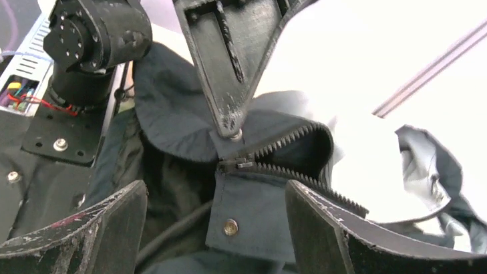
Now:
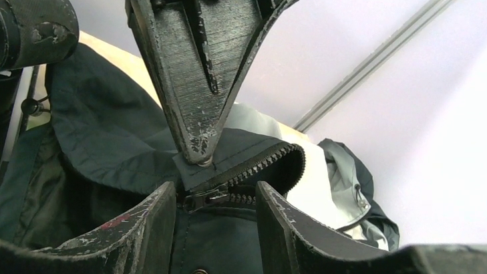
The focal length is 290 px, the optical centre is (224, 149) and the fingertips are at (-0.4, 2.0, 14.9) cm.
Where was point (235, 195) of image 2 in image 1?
[261, 164]
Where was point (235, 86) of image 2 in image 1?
[257, 75]
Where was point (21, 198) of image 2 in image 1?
[113, 163]
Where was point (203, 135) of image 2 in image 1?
[231, 115]
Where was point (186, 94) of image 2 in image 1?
[218, 83]
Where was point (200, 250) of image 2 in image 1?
[233, 206]
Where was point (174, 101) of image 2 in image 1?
[207, 89]
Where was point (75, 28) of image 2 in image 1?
[149, 33]
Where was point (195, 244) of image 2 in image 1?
[229, 201]
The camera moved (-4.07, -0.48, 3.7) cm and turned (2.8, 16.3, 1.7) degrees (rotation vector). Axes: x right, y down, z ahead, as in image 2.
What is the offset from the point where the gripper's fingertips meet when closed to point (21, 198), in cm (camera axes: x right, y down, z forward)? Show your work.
In image 1: (113, 163)
Lens distortion: small, but the point shifts too little to triangulate reliably
Depth by eye ≈ 24.0 cm
Right of the camera ≈ -17.0 cm
Down from the camera ≈ 4.1 cm
Offset = (right, down, depth) − fingertips = (-17.0, 4.1, 24.0) − (-0.4, 2.0, 14.9) = (-16.6, 2.1, 9.1) cm
Is that point where the fingertips would close? no
